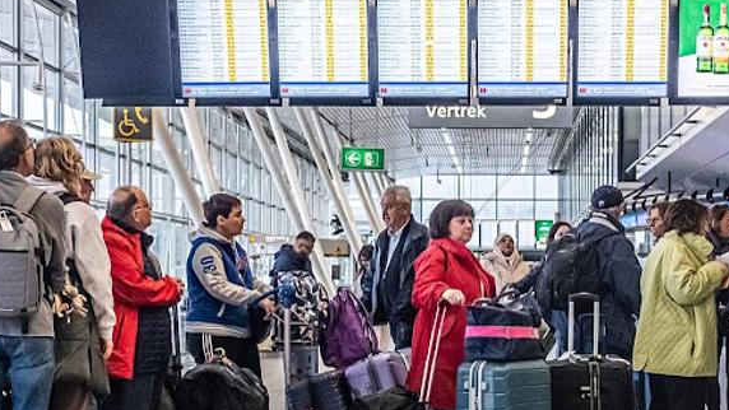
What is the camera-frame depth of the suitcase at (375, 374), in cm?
766.8
